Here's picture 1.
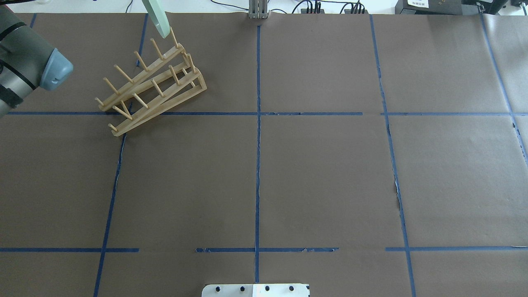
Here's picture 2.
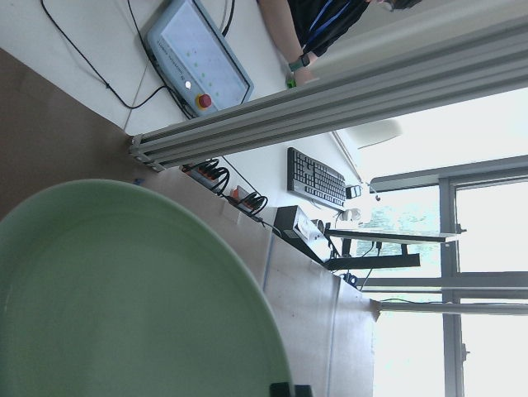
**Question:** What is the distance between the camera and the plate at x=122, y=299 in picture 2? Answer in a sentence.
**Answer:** The plate at x=122, y=299 in picture 2 has a depth from the camera of 186 millimeters.

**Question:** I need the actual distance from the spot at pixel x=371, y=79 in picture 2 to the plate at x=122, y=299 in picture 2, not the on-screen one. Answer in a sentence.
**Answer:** The Euclidean distance from the spot at pixel x=371, y=79 in picture 2 to the plate at x=122, y=299 in picture 2 measures 357 millimeters.

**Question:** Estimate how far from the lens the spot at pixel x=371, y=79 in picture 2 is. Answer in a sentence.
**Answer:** The estimated depth of the spot at pixel x=371, y=79 in picture 2 from the camera is 429 millimeters.

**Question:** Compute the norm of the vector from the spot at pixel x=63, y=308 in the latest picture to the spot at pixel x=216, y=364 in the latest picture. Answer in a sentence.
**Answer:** A straight line from the spot at pixel x=63, y=308 in the latest picture to the spot at pixel x=216, y=364 in the latest picture would be 83 millimeters long.

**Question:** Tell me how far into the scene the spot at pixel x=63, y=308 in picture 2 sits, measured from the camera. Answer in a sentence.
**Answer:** The depth of the spot at pixel x=63, y=308 in picture 2 is 190 millimeters.

